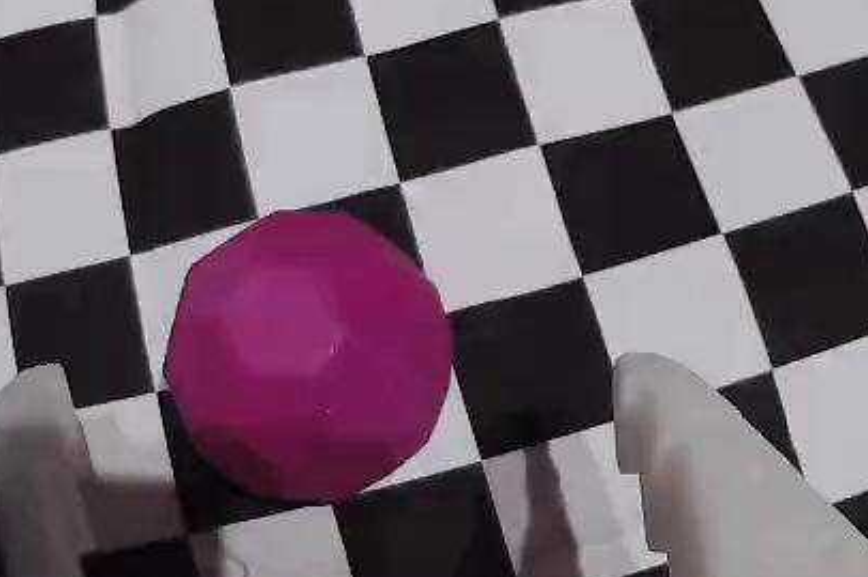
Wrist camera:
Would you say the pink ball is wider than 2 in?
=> no
